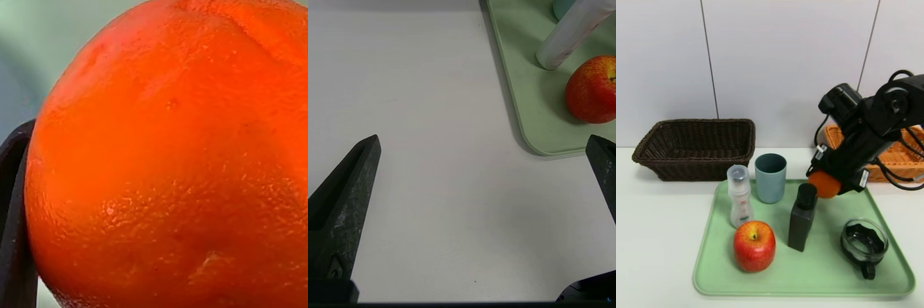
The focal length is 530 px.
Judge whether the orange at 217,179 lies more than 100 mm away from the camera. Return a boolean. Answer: False
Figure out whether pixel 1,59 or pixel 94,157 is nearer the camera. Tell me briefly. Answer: Should be pixel 94,157.
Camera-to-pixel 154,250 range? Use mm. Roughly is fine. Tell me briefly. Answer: 82 mm from the camera.
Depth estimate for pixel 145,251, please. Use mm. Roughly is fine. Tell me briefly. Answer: Somewhere near 82 mm.
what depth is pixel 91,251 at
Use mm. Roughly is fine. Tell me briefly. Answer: It's roughly 85 mm from the lens.
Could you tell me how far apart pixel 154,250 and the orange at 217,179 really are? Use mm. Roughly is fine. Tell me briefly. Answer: That's roughly 15 mm.
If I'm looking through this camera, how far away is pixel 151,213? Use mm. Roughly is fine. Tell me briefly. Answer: The camera is 81 mm from pixel 151,213.
